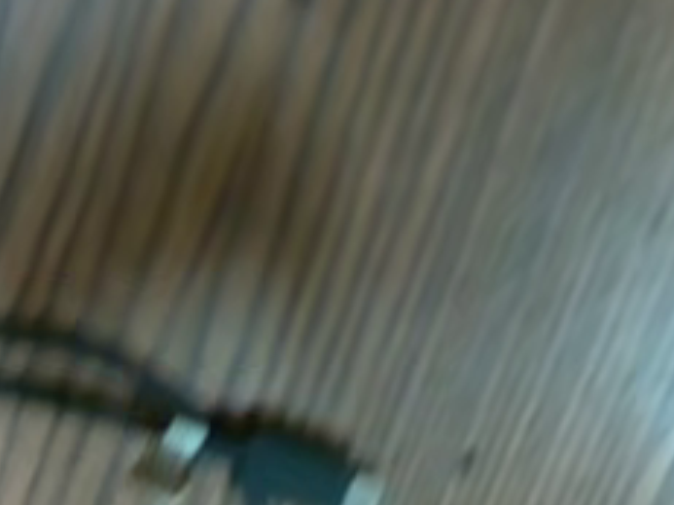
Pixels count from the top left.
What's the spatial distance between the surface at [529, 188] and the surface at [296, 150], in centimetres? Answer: 4.1 cm
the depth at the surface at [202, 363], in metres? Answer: 0.169 m
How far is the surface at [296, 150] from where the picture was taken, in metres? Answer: 0.160 m
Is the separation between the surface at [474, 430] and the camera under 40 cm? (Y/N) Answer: Y
